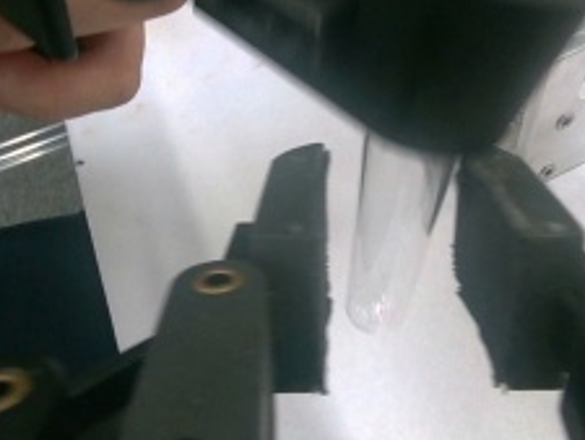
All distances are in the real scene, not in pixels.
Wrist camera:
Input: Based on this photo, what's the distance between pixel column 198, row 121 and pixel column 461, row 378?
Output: 179 mm
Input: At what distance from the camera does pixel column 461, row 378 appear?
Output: 197 mm
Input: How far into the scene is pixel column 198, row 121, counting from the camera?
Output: 293 mm
